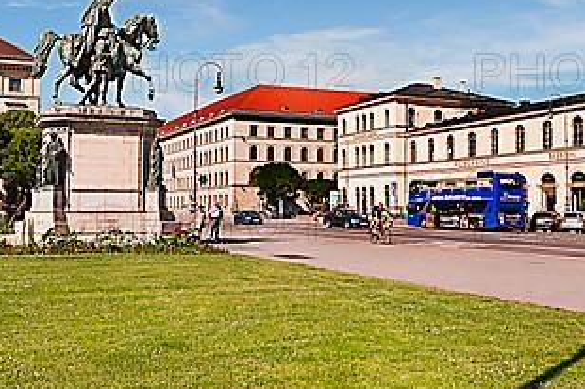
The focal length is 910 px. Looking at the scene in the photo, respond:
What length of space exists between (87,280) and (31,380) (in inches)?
392

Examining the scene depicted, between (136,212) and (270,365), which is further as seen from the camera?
(136,212)

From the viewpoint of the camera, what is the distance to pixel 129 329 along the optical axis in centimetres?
1202

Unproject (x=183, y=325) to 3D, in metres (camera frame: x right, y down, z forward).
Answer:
(-1.45, 1.75, 12.41)

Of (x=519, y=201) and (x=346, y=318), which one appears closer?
(x=346, y=318)

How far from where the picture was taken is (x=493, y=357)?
10.2 metres

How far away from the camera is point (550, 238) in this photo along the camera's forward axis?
5055cm

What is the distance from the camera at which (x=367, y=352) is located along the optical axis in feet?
34.3

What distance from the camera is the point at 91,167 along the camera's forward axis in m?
32.4

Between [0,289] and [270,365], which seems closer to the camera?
[270,365]

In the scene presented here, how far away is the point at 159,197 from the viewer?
33.5m

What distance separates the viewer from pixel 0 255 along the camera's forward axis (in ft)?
88.0

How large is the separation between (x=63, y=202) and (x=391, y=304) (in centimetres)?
1970

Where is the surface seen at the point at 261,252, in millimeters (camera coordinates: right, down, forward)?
(-1164, 2129, 34350)

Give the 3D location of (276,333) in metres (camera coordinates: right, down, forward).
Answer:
(-0.21, 1.75, 11.79)

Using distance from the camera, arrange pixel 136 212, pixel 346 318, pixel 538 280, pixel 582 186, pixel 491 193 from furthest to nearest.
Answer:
pixel 582 186 > pixel 491 193 > pixel 136 212 > pixel 538 280 > pixel 346 318

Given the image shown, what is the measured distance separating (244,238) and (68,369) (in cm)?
3805

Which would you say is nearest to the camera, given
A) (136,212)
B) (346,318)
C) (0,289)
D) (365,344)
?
(365,344)

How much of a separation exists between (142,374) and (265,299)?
21.8 ft

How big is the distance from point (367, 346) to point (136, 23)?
26108mm

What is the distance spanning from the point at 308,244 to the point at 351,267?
15457 mm

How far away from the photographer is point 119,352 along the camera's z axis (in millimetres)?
10347

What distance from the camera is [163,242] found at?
97.0 ft
